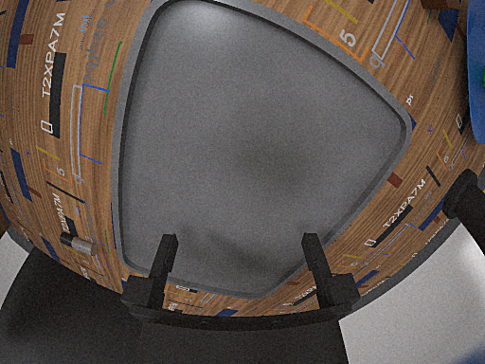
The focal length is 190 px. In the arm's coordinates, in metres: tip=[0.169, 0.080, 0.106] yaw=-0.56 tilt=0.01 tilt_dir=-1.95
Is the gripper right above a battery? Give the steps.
Battery: at (79, 243)
Where the gripper would land: (239, 215)
Error right in the picture ≈ -0.222 m
Error up in the picture ≈ -0.059 m
Picture right, in the arm's axes = (cos(yaw), sin(yaw)) = (cos(-0.56), sin(-0.56)) = (0.847, -0.531)
Picture up, in the arm's axes = (-sin(yaw), cos(yaw)) = (0.531, 0.847)
Move = error right × picture right + error up × picture up = -0.222 × (0.847, -0.531) + (-0.059) × (0.531, 0.847) = (-0.219, 0.068) m
Target = tip + move = (0.169, 0.080) + (-0.219, 0.068) = (-0.050, 0.148) m
Length of the move = √((-0.219)² + 0.068²) = 0.229 m
Lined up (within 0.02 m)? 0.229 ≥ 0.02, so no
